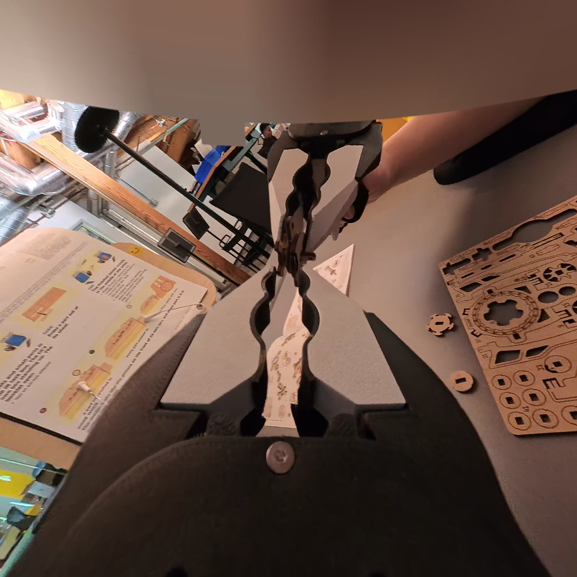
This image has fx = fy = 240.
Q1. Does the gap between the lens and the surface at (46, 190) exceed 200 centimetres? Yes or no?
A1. yes

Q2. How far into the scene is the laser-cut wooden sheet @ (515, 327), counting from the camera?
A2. The range from the camera to the laser-cut wooden sheet @ (515, 327) is 17.6 centimetres.

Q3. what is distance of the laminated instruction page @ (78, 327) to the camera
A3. The camera is separated from the laminated instruction page @ (78, 327) by 38.4 centimetres.

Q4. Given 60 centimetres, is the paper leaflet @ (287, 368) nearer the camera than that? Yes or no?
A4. yes

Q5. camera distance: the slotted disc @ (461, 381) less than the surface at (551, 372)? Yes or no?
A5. no

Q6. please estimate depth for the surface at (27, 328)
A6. Along the camera's viewing axis, the surface at (27, 328) is 36.3 centimetres out.

